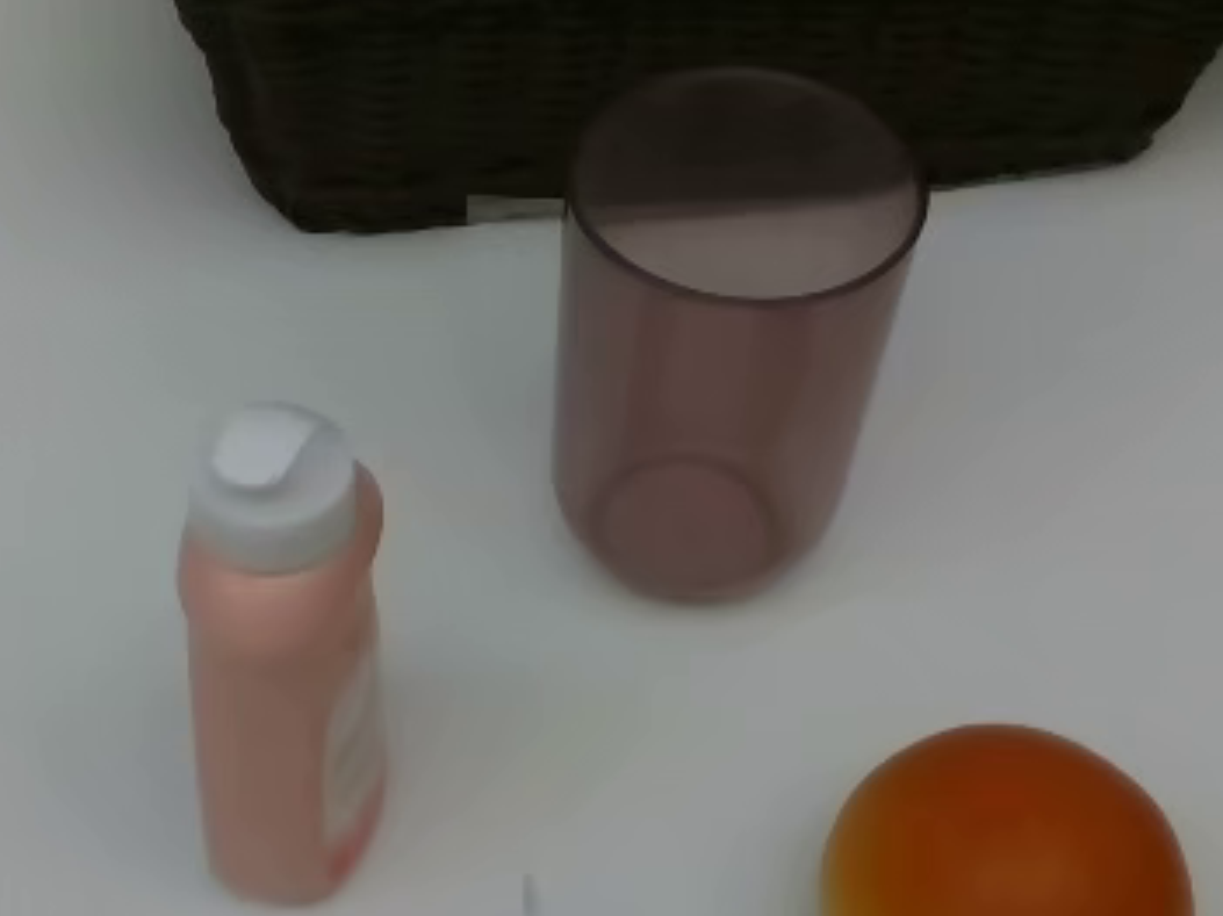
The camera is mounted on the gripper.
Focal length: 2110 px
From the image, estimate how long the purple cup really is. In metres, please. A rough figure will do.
0.11 m
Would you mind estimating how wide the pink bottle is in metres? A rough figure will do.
0.03 m
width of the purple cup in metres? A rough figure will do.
0.06 m
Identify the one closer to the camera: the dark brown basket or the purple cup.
The purple cup
